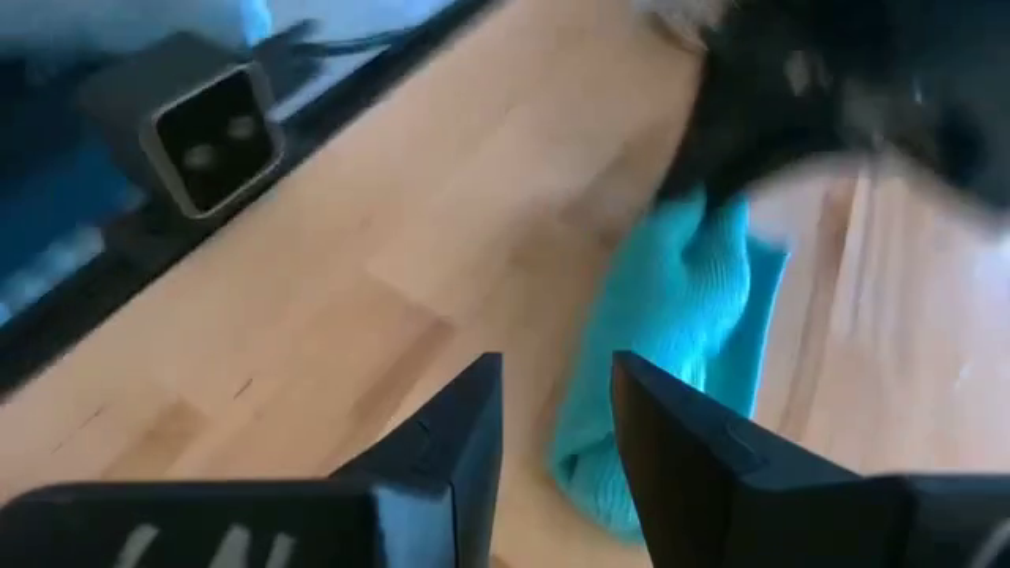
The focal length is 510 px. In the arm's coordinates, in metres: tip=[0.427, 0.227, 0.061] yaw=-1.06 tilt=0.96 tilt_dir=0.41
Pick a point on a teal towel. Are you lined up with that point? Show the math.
Teal towel: pixel (682, 308)
Going straight down, the gripper lands at: (512, 455)
Error right in the picture ≈ 0.056 m
Error up in the picture ≈ 0.047 m
Picture right, in the arm's axes = (cos(yaw), sin(yaw)) = (cos(-1.06), sin(-1.06)) = (0.489, -0.872)
Picture up, in the arm's axes = (-sin(yaw), cos(yaw)) = (0.872, 0.489)
Move = error right * picture right + error up * picture up = 0.056 * (0.489, -0.872) + 0.047 * (0.872, 0.489) = (0.068, -0.026) m
Target = tip + move = (0.427, 0.227) + (0.068, -0.026) = (0.495, 0.201) m
Length of the move = sqrt(0.068^2 + (-0.026)^2) = 0.073 m
Lined up (within 0.02 m)? 0.073 >= 0.02, so no
